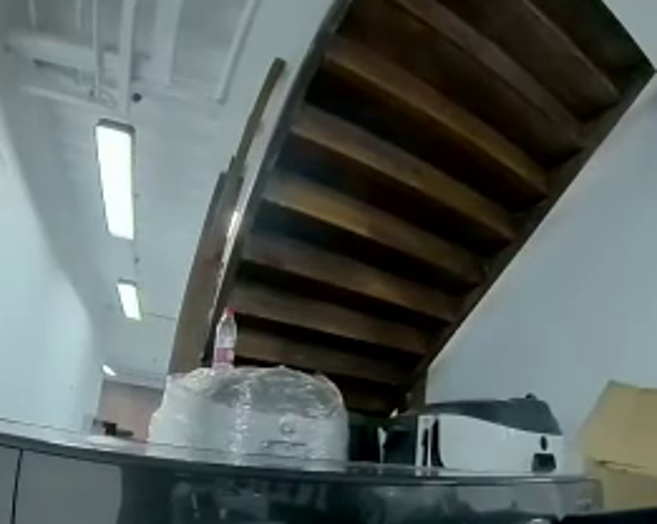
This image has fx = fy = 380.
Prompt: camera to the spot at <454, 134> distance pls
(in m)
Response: Around 1.47 m.

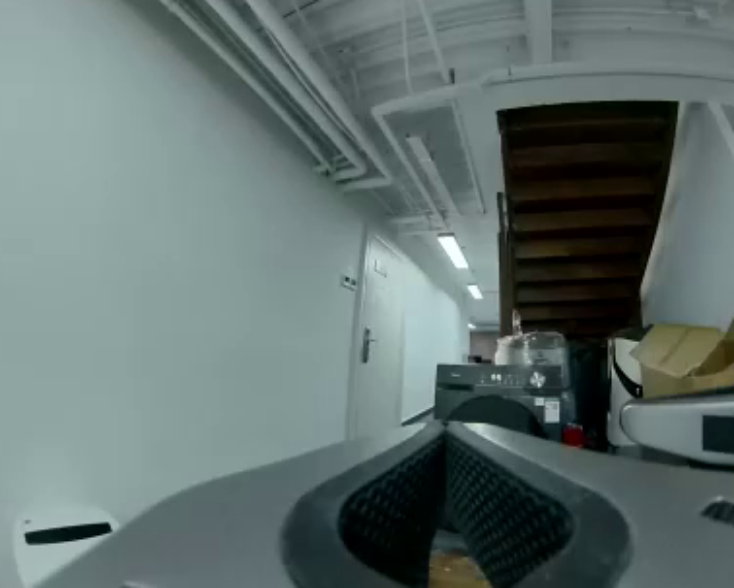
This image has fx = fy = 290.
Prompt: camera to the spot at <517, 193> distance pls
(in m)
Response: Around 1.92 m.

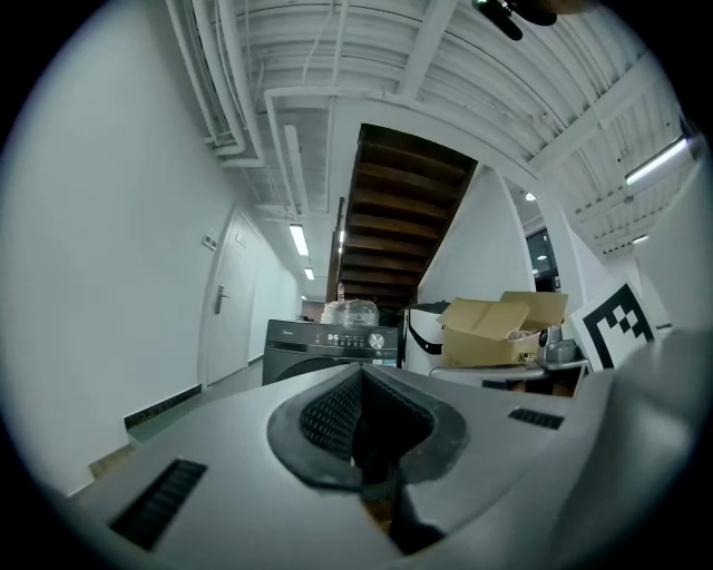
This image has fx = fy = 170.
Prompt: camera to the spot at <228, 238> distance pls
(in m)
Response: Around 1.58 m.

